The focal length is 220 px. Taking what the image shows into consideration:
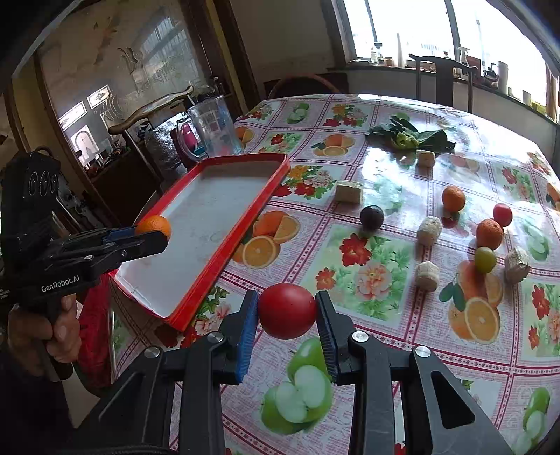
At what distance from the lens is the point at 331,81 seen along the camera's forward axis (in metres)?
1.327

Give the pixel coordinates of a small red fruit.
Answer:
[502, 214]

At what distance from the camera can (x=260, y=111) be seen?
1.673 ft

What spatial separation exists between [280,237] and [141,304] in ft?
0.583

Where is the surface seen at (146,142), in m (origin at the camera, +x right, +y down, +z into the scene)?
(-0.547, -0.386, 0.652)

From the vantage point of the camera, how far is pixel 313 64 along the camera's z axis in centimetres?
128.8

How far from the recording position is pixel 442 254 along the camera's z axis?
18.2 cm

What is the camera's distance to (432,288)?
15.3 cm

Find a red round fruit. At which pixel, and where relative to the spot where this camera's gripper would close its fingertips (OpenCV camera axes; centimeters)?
[287,310], offset (0.0, -0.2, -2.6)

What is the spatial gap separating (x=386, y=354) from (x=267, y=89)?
2169mm

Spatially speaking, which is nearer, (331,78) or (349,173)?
(349,173)

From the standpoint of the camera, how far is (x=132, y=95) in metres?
2.333

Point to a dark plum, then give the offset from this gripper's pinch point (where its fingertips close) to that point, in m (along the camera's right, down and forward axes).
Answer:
(372, 217), offset (0.092, -0.061, 0.088)

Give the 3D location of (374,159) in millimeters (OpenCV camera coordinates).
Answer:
(150, -137, 323)

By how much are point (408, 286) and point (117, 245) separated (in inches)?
9.76

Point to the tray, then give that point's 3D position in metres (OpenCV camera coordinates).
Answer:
(245,224), at (-0.047, -0.019, 0.253)

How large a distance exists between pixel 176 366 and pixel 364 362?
0.069 m

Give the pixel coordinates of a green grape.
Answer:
(485, 260)

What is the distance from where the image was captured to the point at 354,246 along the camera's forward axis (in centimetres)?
21.9

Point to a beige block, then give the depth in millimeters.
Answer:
(348, 191), 254 millimeters

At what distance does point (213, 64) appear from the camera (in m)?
1.211

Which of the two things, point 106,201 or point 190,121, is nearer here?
point 190,121
